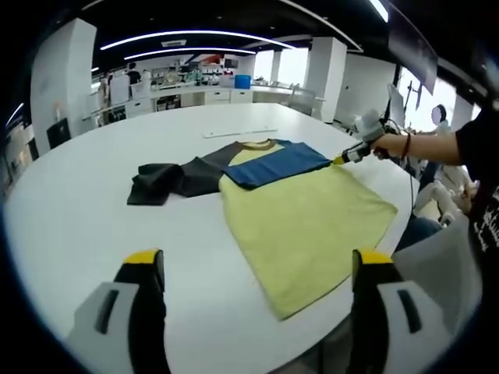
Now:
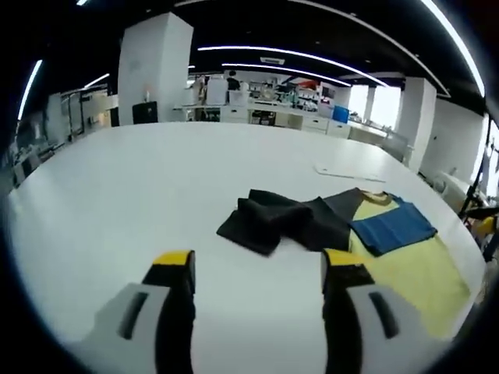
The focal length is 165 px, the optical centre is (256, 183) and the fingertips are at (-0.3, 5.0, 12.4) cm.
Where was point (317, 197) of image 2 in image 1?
[195, 157]
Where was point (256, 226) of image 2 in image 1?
[146, 191]
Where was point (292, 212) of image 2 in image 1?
[163, 173]
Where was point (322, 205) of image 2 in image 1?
[198, 162]
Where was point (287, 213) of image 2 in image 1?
[160, 175]
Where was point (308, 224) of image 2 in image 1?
[180, 179]
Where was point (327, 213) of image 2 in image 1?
[202, 167]
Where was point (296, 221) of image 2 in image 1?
[169, 179]
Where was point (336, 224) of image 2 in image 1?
[208, 172]
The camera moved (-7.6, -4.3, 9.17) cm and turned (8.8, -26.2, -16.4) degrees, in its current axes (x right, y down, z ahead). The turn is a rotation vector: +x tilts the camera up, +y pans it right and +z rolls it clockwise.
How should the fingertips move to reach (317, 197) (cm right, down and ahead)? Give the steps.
Match in image 1: (195, 157)
Lens distortion: too large to triangulate
Depth by eye ≈ 31.7 cm
Right of the camera ≈ 12.3 cm
Down from the camera ≈ 2.9 cm
From the fingertips = (right, down, depth) − fingertips = (12.3, 2.9, 31.7) − (-0.3, 5.0, 12.4) = (12.6, -2.1, 19.3) cm
If I closed now, would that point be between the fingertips? no
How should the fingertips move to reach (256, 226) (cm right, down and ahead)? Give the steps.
Match in image 1: (146, 191)
Lens distortion: too large to triangulate
Depth by eye ≈ 22.8 cm
Right of the camera ≈ 0.0 cm
Down from the camera ≈ 6.1 cm
From the fingertips = (right, down, depth) − fingertips = (0.0, 6.1, 22.8) − (-0.3, 5.0, 12.4) = (0.3, 1.1, 10.4) cm
If I closed now, would that point be between the fingertips? no
